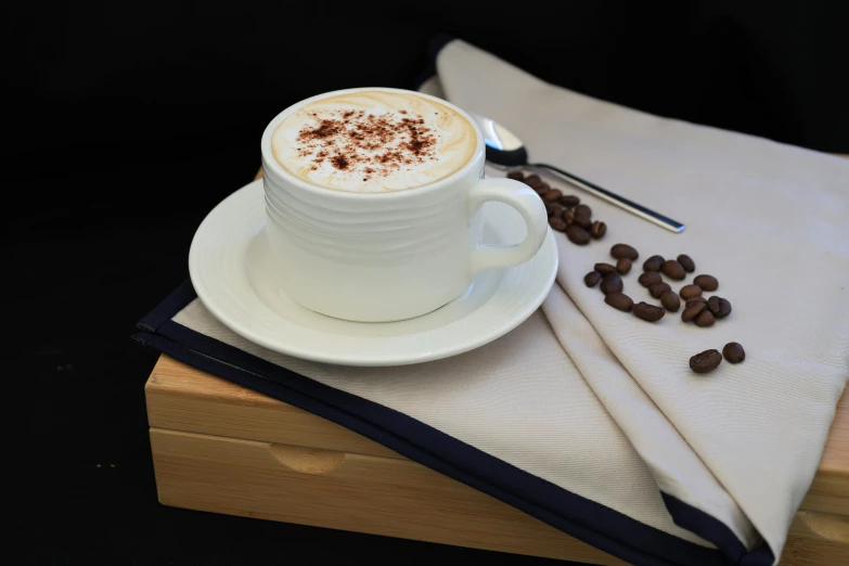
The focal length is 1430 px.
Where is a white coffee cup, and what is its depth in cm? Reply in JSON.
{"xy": [389, 235], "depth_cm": 54.7}
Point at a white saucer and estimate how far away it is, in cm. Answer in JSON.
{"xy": [355, 343], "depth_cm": 55.5}
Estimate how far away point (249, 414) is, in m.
0.573
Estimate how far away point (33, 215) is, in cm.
81.8
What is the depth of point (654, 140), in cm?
75.5
